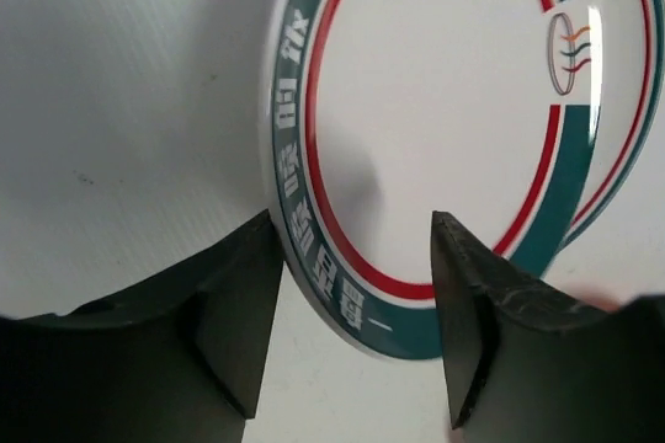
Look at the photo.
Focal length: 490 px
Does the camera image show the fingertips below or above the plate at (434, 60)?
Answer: Below
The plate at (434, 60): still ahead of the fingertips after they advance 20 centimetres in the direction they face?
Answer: No
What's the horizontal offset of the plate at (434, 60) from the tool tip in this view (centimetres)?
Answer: 3.1 right
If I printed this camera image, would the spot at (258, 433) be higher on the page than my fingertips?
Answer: No
